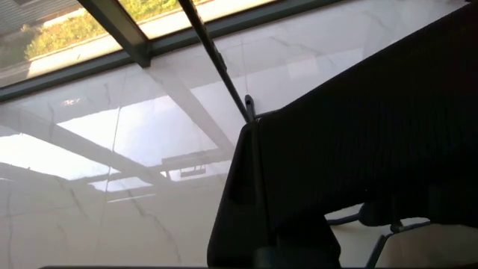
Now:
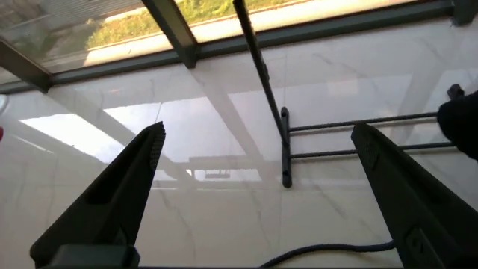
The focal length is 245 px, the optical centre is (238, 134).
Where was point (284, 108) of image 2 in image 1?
[247, 96]
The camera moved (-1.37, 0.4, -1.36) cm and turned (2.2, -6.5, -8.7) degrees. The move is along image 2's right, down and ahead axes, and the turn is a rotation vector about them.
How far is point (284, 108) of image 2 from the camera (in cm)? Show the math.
In image 1: (247, 96)
Lens distortion: small
With the camera's turn undone = (247, 96) rotated by (-2.2, 6.5, 8.7) degrees = (280, 109)
Disparity in x = 280 - 284 = -4 px, too small to triangulate
Depth by eye ≈ 89.5 cm
